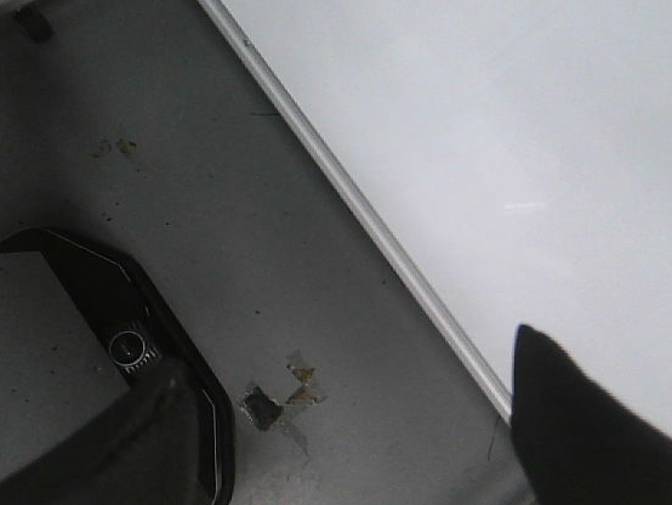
the black-edged block at (134, 347)-the grey table at (204, 200) closer to camera:
black-edged block
farther from lens, the spot at pixel (466, 37) or the spot at pixel (23, 67):
spot at pixel (23, 67)
distance from camera to the spot at pixel (175, 236) (cm):
109
